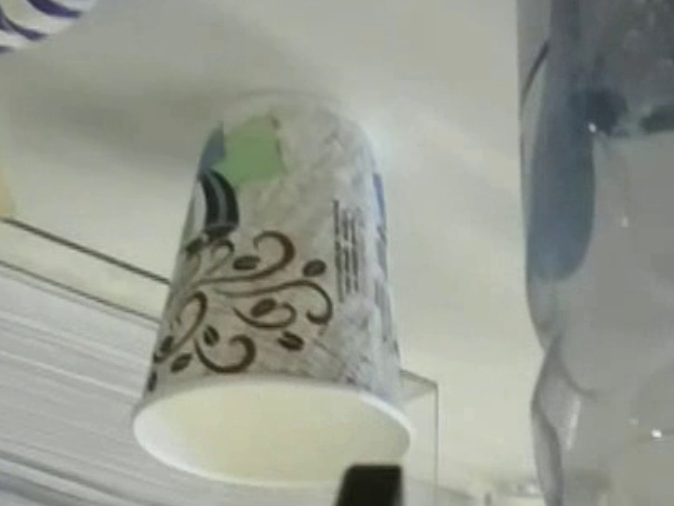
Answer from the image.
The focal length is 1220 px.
which is nearer, pixel (669, 167) or pixel (276, 493) It's pixel (669, 167).
Compute the depth of pixel (304, 411) in camera coordinates. Report lengths in cm. Round it. Depth: 37 centimeters.
What's the depth to pixel (581, 82)? Report lengths in cm. Round it. I'd estimate 25 centimeters.
